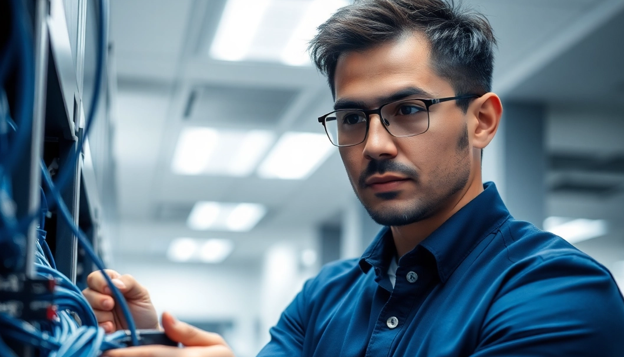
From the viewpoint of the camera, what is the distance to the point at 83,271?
1.44m

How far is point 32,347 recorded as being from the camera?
1.77 ft

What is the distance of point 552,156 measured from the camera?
444cm

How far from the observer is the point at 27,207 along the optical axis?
552 millimetres

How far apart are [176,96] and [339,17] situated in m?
2.52

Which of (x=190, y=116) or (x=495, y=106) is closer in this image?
(x=495, y=106)

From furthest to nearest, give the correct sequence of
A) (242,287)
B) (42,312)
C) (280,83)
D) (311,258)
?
(242,287) > (311,258) > (280,83) > (42,312)

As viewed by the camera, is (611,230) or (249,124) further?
(611,230)

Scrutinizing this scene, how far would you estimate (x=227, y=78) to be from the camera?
3.29 meters

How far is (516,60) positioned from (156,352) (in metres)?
2.84

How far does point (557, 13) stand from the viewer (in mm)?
2637

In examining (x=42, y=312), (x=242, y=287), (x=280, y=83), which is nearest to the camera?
(x=42, y=312)

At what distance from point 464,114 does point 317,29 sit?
336 mm

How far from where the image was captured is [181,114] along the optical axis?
3.79 m

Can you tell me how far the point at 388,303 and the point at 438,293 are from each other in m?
0.08

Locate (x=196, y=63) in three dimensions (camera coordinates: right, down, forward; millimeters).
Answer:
(-532, -527, 3104)

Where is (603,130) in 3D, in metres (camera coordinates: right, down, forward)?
(1.68, -0.28, 3.87)

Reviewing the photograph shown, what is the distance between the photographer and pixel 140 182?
5440mm

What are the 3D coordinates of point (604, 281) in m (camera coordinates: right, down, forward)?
(0.37, 0.13, 0.84)

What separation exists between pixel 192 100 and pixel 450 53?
2665 mm

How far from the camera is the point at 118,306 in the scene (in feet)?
3.04

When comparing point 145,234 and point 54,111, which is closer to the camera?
point 54,111

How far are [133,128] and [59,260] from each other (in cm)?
321
